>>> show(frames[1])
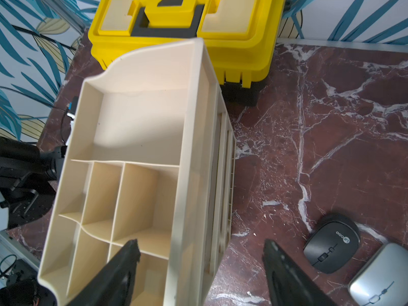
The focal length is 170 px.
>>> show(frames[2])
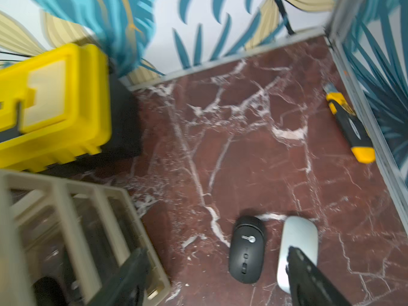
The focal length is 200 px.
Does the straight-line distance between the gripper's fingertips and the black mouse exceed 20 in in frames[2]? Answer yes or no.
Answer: No.
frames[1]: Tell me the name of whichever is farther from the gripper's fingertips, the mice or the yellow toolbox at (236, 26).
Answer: The mice.
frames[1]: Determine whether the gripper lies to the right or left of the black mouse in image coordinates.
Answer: Left.
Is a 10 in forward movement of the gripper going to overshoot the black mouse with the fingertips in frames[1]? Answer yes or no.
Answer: Yes.
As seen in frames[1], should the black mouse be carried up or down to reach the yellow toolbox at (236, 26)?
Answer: Up.
